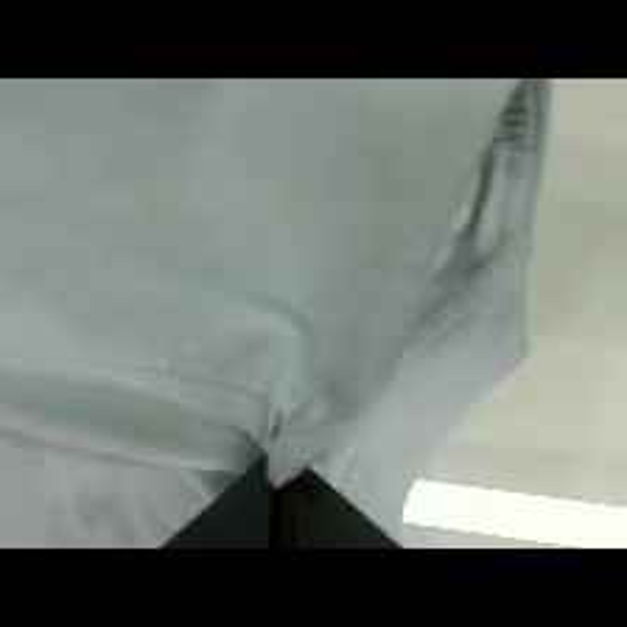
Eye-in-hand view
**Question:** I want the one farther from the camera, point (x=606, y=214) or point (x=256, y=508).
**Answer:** Point (x=606, y=214)

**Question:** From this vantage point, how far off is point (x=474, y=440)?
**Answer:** 22.0 cm

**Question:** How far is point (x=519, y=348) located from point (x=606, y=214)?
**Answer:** 4.6 cm

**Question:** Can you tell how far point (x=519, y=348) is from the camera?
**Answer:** 20.1 cm

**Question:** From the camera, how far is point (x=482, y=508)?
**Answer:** 23.3 cm

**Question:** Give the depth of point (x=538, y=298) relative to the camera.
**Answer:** 19.2 cm

